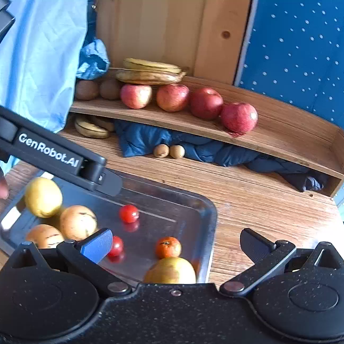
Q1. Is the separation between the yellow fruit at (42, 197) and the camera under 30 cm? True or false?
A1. True

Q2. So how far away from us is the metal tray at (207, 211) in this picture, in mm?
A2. About 282 mm

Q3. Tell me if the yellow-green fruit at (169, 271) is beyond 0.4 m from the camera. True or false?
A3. False

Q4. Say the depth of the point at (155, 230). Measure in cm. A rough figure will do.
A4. About 26 cm

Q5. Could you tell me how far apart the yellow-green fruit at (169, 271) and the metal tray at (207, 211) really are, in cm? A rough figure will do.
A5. About 13 cm

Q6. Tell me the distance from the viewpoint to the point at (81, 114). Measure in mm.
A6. About 437 mm

